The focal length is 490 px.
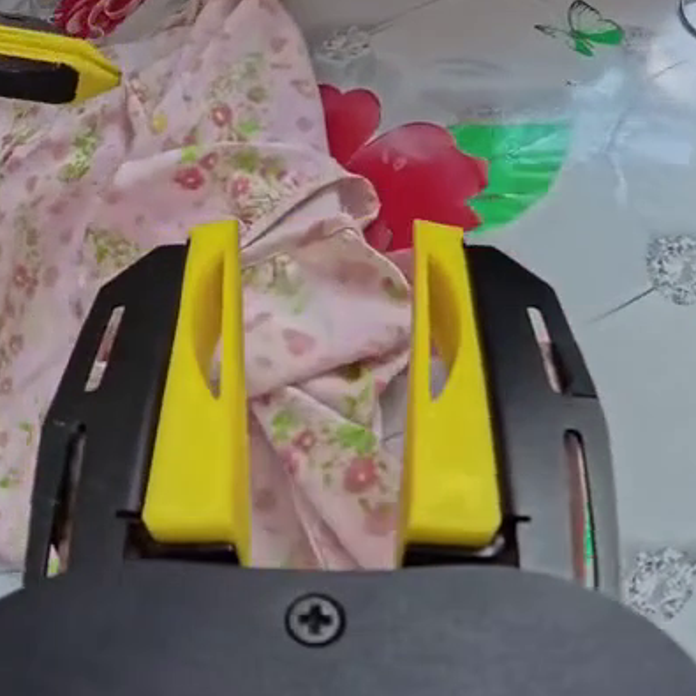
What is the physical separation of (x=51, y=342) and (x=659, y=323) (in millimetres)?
328

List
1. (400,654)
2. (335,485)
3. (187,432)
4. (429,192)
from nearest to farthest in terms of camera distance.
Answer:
(400,654)
(187,432)
(335,485)
(429,192)

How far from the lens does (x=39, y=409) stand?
0.265 meters

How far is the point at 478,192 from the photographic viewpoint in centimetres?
23.7

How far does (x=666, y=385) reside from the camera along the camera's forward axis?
0.648 ft

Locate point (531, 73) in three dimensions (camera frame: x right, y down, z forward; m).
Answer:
(0.111, -0.153, 0.248)

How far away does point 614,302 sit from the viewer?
0.211m

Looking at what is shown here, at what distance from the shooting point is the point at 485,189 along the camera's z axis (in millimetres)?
237

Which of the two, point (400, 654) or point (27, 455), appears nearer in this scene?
point (400, 654)

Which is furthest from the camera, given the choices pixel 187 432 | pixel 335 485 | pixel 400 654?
pixel 335 485

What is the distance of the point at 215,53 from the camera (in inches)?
10.54

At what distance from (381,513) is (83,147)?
29.6cm

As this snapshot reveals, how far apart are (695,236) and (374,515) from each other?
0.195 meters

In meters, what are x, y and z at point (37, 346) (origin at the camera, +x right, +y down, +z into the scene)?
(-0.192, 0.006, 0.273)

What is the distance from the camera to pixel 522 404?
0.260 feet

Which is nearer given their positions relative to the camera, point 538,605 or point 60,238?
point 538,605

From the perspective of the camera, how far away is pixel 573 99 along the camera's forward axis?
0.779 feet

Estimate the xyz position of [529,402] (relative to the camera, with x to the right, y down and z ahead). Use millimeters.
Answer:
(29, 10, 79)

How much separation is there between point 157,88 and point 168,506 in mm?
314

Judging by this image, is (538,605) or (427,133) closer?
(538,605)

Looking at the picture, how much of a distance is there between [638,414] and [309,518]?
0.145 m

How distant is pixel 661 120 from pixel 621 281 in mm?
101

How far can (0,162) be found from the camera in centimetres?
31.0
